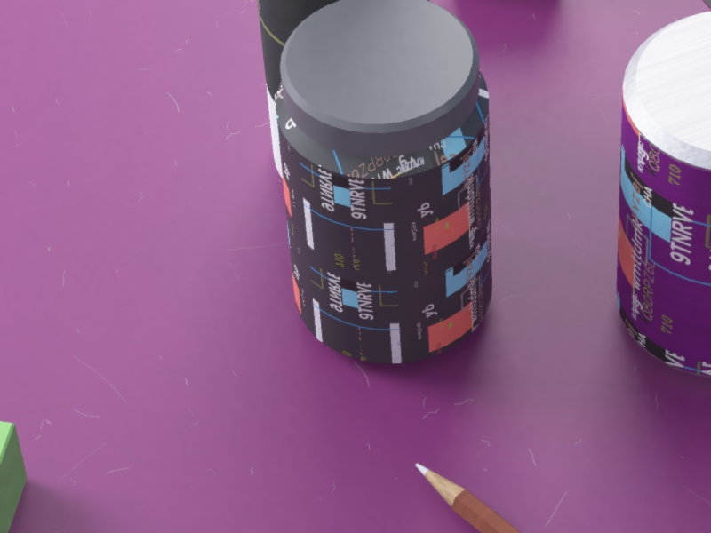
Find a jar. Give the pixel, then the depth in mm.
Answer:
(387, 178), 884 mm

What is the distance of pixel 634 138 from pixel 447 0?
209 millimetres

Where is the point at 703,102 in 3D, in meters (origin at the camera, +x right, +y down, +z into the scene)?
(0.111, -0.052, 0.884)

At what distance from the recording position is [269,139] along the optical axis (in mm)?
1036

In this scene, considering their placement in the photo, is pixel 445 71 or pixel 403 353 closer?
pixel 445 71

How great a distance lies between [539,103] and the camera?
1041 millimetres

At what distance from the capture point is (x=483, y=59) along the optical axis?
3.471ft

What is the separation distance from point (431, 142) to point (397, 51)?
3.4 cm

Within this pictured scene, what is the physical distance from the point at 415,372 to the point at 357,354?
0.021m

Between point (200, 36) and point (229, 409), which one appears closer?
point (229, 409)

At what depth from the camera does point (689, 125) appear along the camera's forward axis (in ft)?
2.878

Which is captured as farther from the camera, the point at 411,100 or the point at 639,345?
the point at 639,345

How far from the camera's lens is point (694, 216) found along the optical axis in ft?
2.914

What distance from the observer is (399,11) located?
35.67 inches

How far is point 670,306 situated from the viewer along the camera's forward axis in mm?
927

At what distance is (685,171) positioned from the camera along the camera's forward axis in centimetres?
87.5

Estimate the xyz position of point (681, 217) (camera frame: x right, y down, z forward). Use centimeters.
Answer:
(10.4, -1.6, 89.2)

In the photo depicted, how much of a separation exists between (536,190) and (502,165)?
0.058ft
